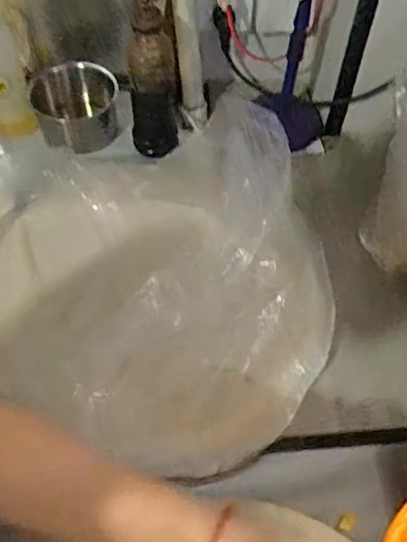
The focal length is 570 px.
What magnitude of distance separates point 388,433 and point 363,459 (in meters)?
0.410

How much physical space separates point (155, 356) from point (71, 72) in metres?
0.507

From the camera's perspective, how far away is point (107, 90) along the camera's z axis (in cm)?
89.1

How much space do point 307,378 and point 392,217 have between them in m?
0.258

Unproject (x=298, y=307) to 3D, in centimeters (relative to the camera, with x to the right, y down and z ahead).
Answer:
(10.7, 4.1, 63.8)

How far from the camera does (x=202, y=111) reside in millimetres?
892

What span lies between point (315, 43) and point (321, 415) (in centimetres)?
58.6

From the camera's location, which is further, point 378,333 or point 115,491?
point 378,333

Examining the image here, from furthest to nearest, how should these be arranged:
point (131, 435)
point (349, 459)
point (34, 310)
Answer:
point (349, 459) → point (34, 310) → point (131, 435)

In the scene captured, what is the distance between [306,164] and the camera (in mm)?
894

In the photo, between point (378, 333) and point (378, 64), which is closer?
point (378, 333)

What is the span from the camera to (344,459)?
41.02 inches

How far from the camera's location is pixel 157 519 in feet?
1.222

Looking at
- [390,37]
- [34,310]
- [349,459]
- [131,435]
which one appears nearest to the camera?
[131,435]

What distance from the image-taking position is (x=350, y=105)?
2.881 feet

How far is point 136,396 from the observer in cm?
59.3

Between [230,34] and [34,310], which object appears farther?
[230,34]

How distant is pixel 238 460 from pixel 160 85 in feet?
1.703

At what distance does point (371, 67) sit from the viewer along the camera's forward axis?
0.819m

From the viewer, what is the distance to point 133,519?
37.5 centimetres

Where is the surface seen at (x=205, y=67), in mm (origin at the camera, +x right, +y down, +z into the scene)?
(3, -332, 936)

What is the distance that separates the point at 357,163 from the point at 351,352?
0.320 metres

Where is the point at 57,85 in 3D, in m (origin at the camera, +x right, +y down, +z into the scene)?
(-0.227, -0.288, 0.899)
